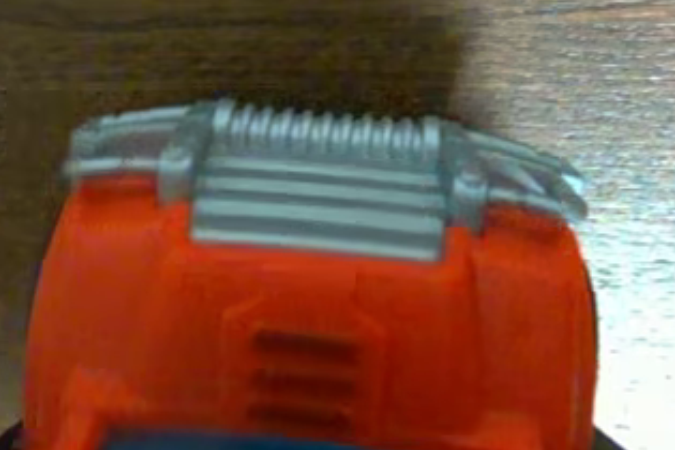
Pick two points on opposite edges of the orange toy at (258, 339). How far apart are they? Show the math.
True size ≈ 5.2 cm
Opposite edges: (30, 335), (593, 345)
Size in pixels = √((593 - 30)² + (345 - 335)²) = 563 px
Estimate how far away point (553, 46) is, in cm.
9.1
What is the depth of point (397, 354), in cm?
5.8
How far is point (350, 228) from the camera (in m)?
0.06
